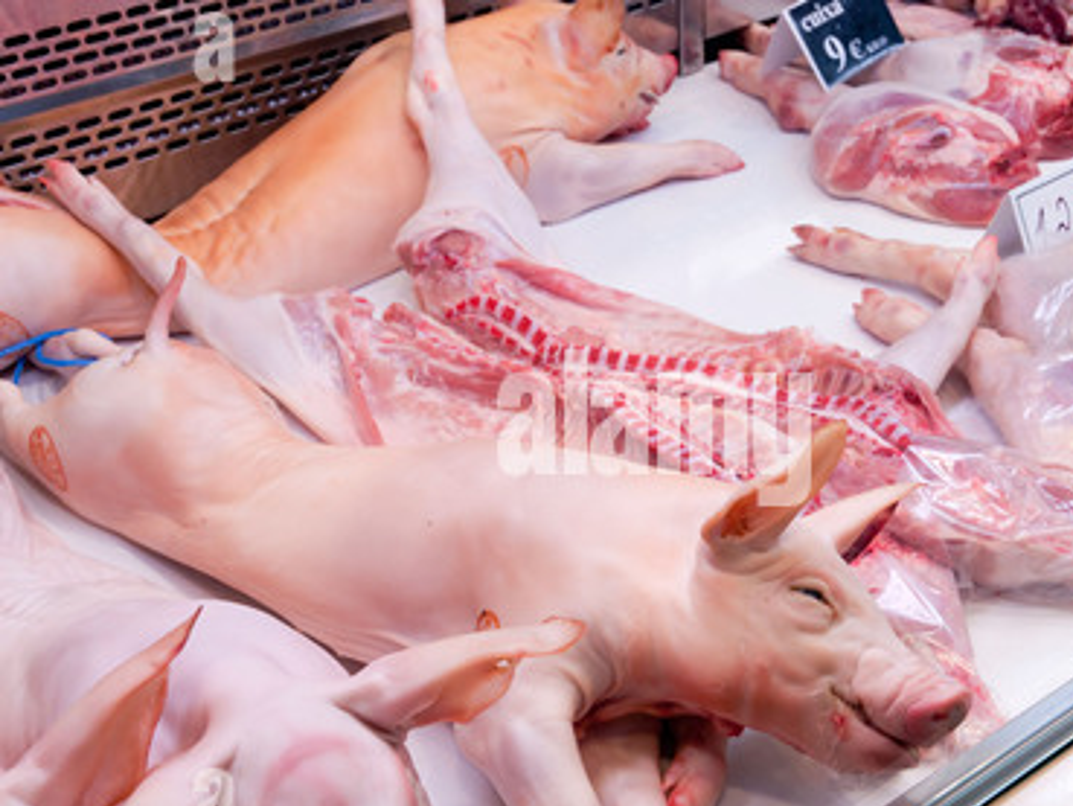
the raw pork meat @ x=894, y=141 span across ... 0.10 meters
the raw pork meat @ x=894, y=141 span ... 0.26 meters
